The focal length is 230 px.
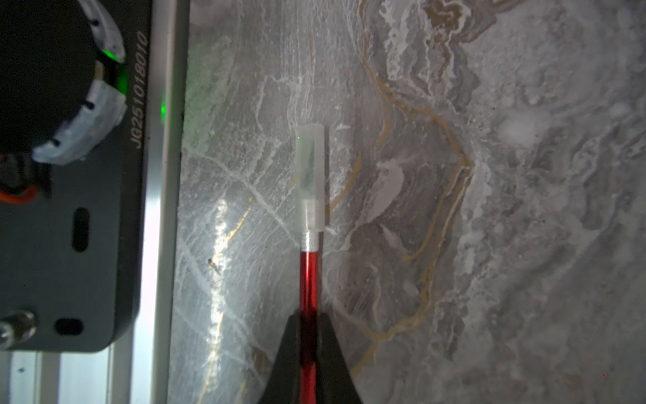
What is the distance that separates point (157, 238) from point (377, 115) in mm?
106

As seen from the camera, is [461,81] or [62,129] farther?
[461,81]

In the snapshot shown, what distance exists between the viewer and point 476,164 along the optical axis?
101 mm

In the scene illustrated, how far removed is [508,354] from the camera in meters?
0.102

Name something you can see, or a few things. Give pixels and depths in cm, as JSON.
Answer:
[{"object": "red knife", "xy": [309, 276], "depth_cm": 9.6}, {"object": "cap", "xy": [311, 175], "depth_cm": 9.8}]

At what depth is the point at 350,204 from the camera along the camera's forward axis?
99 mm

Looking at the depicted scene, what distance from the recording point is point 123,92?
8.6 centimetres

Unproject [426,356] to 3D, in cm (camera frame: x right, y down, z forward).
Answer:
(5.2, 6.5, 10.0)

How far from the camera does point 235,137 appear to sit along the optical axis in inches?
3.83

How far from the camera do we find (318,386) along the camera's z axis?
64mm

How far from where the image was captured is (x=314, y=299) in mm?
96

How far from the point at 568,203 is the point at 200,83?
6.79 inches

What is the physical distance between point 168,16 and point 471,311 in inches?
7.05

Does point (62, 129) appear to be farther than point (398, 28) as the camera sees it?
No

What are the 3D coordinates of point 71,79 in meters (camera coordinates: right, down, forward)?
(-0.080, -0.037, 0.075)

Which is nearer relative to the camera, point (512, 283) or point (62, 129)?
point (62, 129)

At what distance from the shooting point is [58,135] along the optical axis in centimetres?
7.6

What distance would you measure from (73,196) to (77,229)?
12 millimetres
